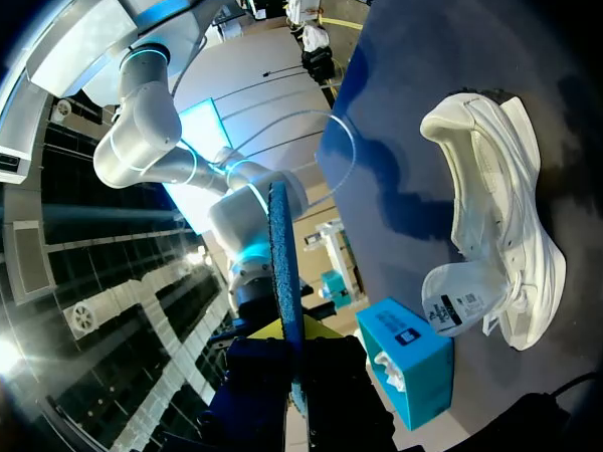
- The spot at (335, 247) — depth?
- 1.77 meters
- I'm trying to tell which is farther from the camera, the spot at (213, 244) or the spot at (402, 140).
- The spot at (213, 244)
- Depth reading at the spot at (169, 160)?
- 0.40 meters
